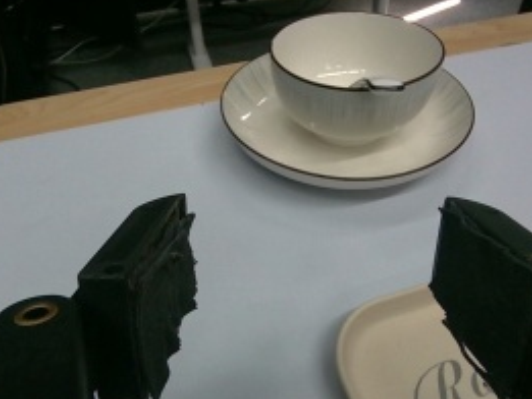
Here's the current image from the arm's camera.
<question>I need to know whether the bowl at column 357, row 60 is narrow enough for fingers that open to 0.2m. Is it?
1. No
2. Yes</question>
<answer>2.</answer>
<question>To put the saucer at column 386, row 163 at the bowl at column 357, row 60, which way in the frame must it move? Select up or down.
1. down
2. up</question>
<answer>2.</answer>
